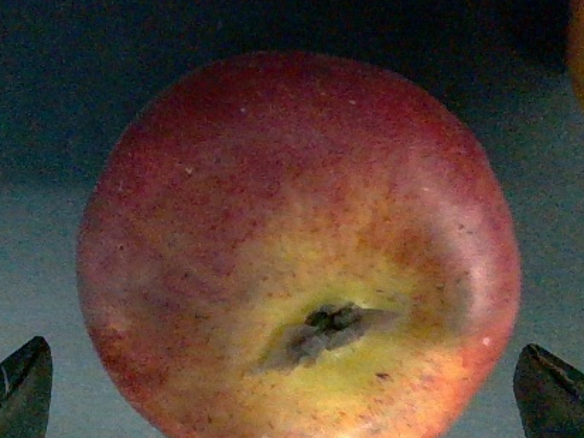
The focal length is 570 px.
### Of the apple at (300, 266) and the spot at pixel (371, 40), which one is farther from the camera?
The spot at pixel (371, 40)

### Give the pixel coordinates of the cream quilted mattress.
Not in the image

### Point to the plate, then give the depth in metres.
Not in view

